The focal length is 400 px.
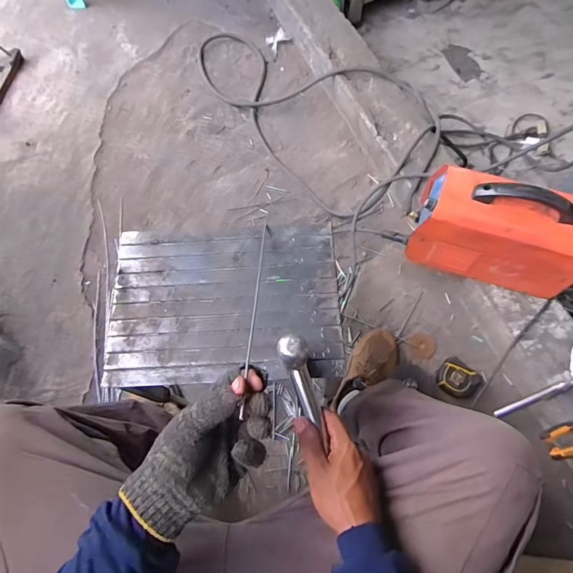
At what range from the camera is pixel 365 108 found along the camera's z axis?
115.6cm

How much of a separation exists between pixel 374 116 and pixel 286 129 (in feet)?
0.93

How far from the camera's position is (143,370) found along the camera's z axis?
576 mm

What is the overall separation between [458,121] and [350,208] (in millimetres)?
819

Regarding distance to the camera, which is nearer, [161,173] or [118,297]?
[118,297]

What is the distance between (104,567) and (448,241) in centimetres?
76.8

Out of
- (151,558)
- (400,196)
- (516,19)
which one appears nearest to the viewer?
(151,558)

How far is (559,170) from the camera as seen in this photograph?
140.6 centimetres

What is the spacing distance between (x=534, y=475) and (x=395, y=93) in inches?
41.17

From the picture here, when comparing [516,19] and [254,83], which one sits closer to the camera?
[254,83]

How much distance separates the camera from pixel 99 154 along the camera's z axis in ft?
4.18

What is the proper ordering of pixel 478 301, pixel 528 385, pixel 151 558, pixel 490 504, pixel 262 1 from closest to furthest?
pixel 151 558 < pixel 490 504 < pixel 528 385 < pixel 478 301 < pixel 262 1

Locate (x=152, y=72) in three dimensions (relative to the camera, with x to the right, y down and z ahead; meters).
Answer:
(-0.466, -0.743, 1.399)

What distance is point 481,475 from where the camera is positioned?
43.7 centimetres

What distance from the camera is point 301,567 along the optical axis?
1.439ft

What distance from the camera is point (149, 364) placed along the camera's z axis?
57.7 centimetres

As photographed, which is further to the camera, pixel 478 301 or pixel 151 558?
pixel 478 301

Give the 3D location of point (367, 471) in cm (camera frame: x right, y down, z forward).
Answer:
(8.9, 20.3, 44.1)

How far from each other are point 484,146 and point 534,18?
869 millimetres

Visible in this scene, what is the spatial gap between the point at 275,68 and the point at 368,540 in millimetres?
1400

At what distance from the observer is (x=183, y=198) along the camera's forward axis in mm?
1170

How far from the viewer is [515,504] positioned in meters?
0.43

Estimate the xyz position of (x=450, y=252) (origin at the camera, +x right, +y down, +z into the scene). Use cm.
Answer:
(35.7, -7.3, 87.3)
